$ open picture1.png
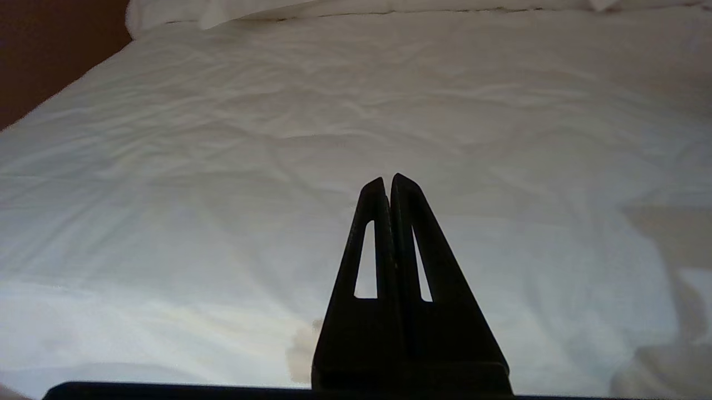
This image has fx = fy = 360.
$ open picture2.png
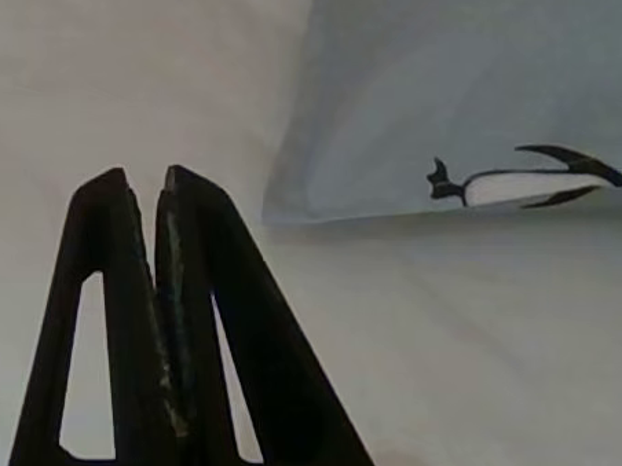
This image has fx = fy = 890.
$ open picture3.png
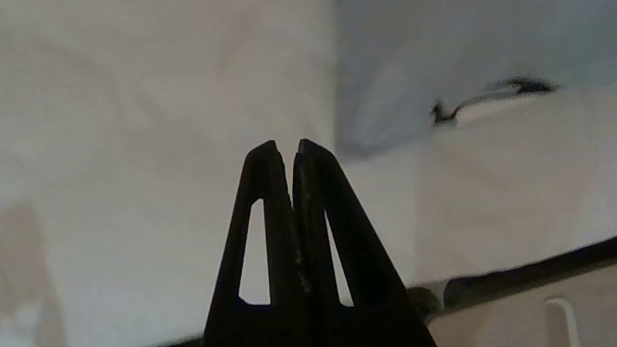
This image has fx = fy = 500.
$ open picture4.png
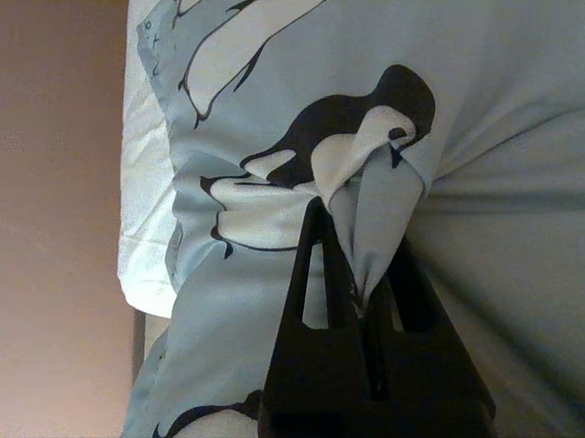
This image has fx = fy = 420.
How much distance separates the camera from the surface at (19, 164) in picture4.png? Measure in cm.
141.7
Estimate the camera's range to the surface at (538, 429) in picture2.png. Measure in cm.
41.7
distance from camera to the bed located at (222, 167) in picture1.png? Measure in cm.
54.2
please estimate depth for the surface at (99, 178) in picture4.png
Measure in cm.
162.6
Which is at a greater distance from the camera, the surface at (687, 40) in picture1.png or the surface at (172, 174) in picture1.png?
surface at (687, 40) in picture1.png
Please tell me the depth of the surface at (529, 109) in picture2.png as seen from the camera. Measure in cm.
42.3
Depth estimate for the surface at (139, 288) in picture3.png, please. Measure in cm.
43.0
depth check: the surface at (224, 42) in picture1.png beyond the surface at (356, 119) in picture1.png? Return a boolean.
True
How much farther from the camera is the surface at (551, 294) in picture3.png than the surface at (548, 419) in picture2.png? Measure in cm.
7.8
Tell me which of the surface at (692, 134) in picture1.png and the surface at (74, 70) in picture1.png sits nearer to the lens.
surface at (692, 134) in picture1.png
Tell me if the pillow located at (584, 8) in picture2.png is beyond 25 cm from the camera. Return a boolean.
True
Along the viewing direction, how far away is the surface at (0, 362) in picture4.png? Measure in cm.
140.8
